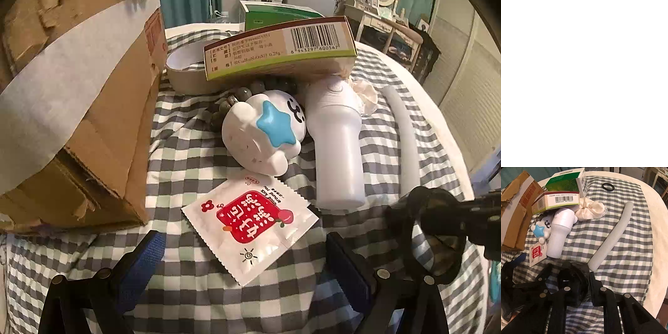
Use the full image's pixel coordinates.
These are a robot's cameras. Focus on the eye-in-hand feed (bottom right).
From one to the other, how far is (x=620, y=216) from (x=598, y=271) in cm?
13.1

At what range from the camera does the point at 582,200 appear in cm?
15.1

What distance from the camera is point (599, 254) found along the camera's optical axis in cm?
14.3

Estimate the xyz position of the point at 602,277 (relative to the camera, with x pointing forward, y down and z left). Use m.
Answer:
(0.139, 0.050, -0.034)

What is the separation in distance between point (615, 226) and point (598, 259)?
75 millimetres

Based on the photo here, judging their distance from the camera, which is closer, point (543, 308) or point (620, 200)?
point (543, 308)

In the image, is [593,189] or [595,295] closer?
[595,295]

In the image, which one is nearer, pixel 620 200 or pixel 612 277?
pixel 612 277

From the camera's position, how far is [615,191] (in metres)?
0.167

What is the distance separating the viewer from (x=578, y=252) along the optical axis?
0.152 metres

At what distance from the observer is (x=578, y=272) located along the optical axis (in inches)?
4.00

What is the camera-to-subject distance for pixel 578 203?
13.3 centimetres

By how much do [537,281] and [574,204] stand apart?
14.9 cm

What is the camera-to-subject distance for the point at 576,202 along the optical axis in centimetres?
12.9

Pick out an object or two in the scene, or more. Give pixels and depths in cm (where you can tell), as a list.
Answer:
- grey-and-white checked cloth [623,257]: 13.4 cm
- round tabletop [662,231]

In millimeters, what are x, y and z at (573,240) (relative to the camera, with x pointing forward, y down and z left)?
(158, -21, 22)

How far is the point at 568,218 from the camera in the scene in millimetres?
131
